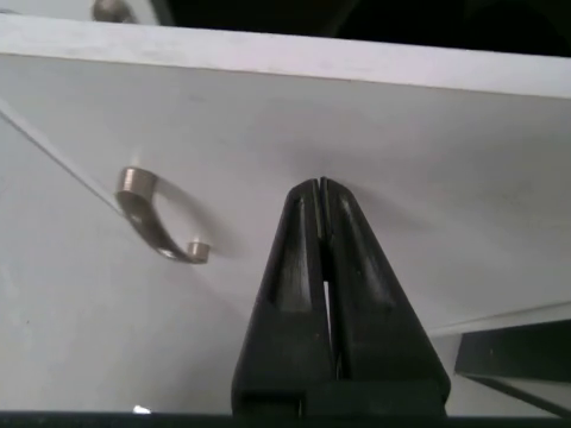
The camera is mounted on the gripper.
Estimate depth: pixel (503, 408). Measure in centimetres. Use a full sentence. The depth of pixel (503, 408) is 85.9 cm.
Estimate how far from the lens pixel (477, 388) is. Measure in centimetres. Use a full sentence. The range from the camera to pixel (477, 388) is 87.4 cm.
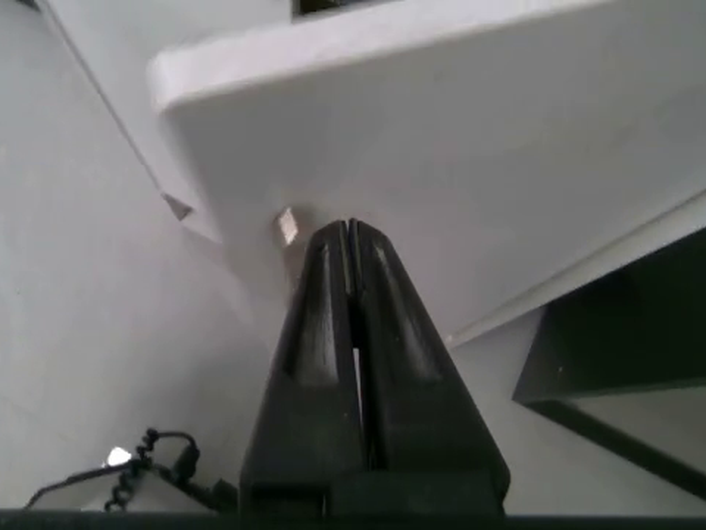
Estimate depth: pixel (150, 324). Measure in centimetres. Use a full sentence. The depth of pixel (150, 324) is 93.9 cm.
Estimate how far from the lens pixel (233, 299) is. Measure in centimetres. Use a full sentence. The range from the camera to pixel (233, 299) is 96.2 cm.
